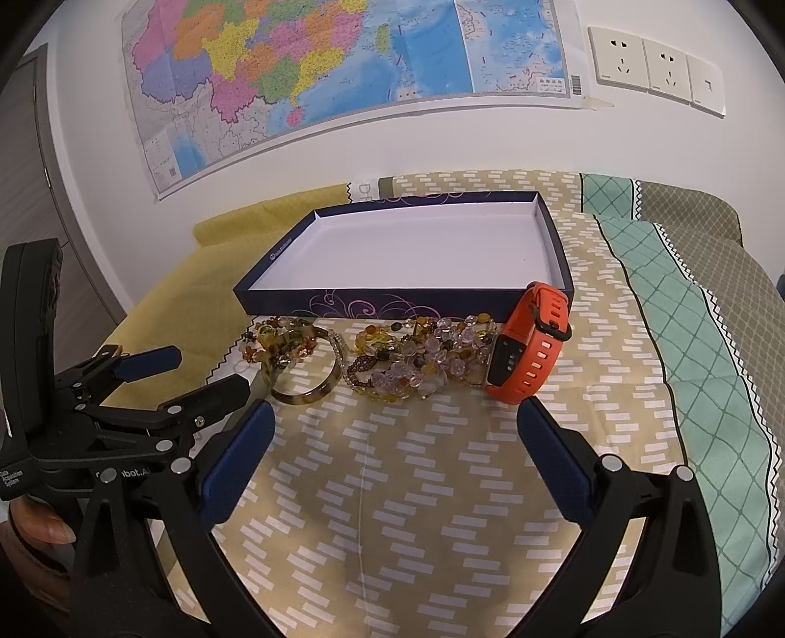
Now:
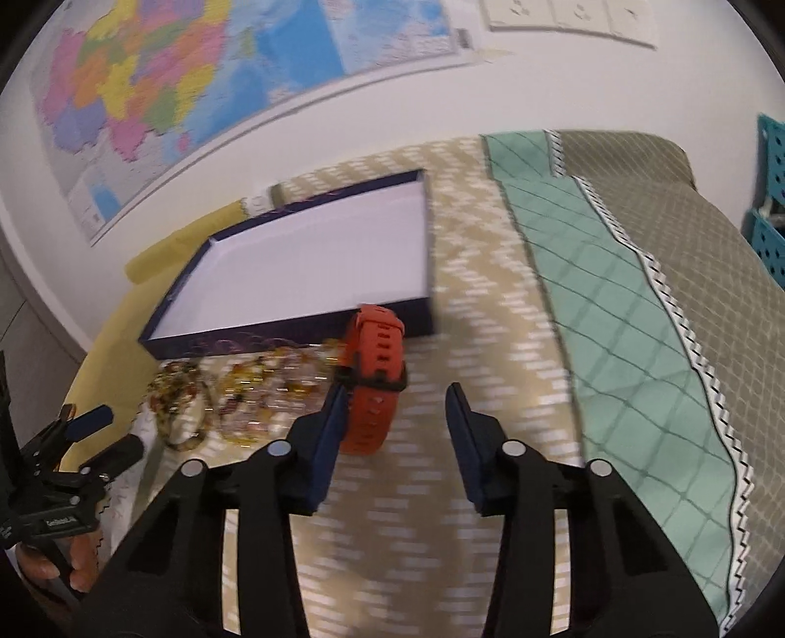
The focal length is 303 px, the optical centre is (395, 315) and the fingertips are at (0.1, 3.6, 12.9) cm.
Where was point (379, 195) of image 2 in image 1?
[495, 206]
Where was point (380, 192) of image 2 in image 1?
[497, 204]
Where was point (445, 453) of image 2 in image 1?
[588, 412]
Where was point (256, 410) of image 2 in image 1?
[410, 367]
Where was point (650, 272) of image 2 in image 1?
[710, 304]
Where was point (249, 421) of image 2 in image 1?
[402, 376]
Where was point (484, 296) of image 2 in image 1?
[596, 302]
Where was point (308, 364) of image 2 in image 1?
[463, 330]
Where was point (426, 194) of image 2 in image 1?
[545, 213]
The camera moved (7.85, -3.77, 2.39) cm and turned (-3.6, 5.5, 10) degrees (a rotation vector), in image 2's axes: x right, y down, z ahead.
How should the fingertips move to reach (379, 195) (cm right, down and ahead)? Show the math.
Same point in image 1: (495, 206)
Lens distortion: too large to triangulate
Estimated depth ≈ 30.2 cm
Right of the camera ≈ -1.7 cm
Down from the camera ≈ -12.7 cm
From the fingertips = (right, down, depth) − fingertips = (-1.7, -12.7, 30.2) − (0.1, 3.6, 12.9) = (-1.8, -16.3, 17.3) cm
Between the fingers? no
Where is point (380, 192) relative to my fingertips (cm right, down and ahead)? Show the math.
Same point in image 1: (497, 204)
Lens distortion: too large to triangulate
Estimated depth ≈ 30.1 cm
Right of the camera ≈ -1.5 cm
Down from the camera ≈ -13.0 cm
From the fingertips = (right, down, depth) − fingertips = (-1.5, -13.0, 30.1) − (0.1, 3.6, 12.9) = (-1.6, -16.6, 17.2) cm
Between the fingers? no
